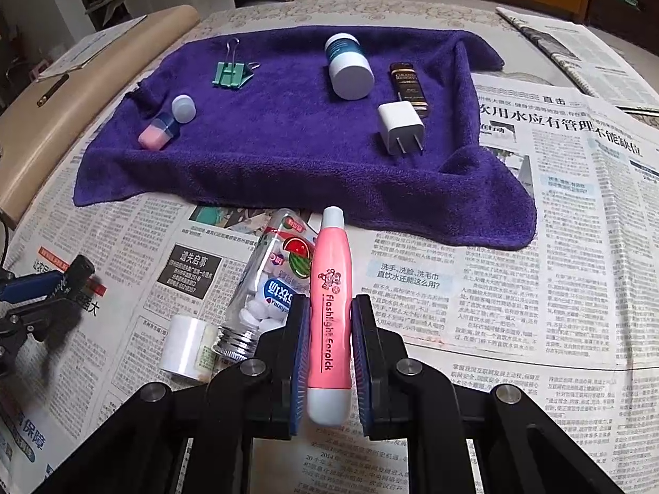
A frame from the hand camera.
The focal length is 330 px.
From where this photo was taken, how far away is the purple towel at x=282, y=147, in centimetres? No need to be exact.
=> It's 24 centimetres away.
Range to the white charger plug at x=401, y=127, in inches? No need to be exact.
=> 8 inches.
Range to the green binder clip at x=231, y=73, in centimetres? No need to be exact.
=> Approximately 30 centimetres.
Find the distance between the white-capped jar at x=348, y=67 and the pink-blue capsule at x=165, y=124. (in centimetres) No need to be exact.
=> The distance is about 17 centimetres.
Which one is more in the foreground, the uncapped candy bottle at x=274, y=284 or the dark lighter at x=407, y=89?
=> The uncapped candy bottle is closer.
